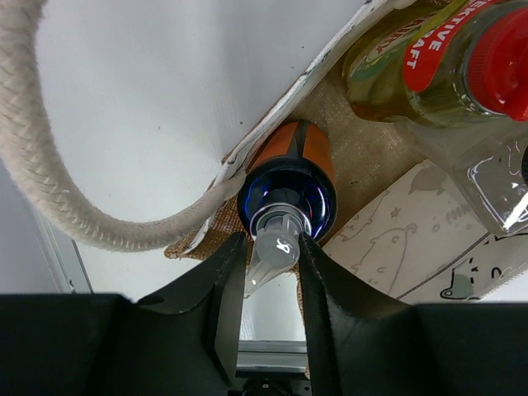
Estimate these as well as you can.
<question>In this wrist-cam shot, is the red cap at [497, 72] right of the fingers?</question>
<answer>yes</answer>
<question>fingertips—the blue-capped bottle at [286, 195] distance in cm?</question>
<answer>The blue-capped bottle at [286, 195] is 2.3 centimeters away.</answer>
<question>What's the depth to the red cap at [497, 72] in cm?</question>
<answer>Roughly 8.8 centimeters.</answer>
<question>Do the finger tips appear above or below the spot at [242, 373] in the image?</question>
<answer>In the image, the finger tips are above the spot at [242, 373].</answer>
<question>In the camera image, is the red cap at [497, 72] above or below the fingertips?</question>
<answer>In the camera image, the red cap at [497, 72] is above the fingertips.</answer>
